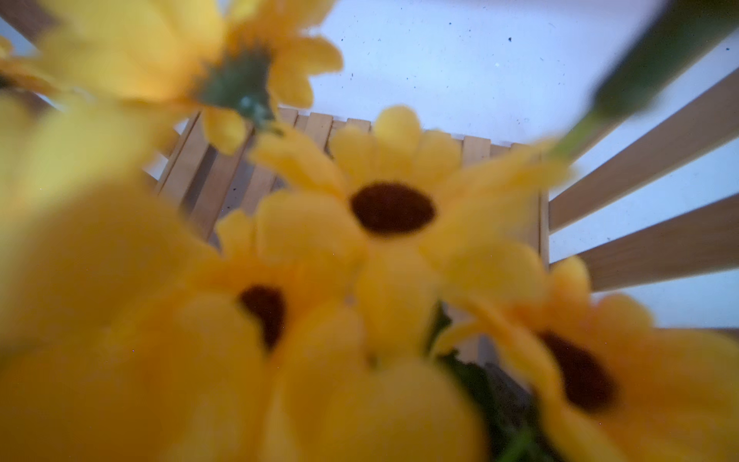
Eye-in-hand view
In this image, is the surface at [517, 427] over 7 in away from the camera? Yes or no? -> no
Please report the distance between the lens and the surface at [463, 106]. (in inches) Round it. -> 9
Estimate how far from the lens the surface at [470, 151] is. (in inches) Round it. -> 8
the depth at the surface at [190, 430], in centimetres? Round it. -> 5
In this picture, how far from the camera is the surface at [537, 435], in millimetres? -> 64
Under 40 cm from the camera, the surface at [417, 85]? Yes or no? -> yes
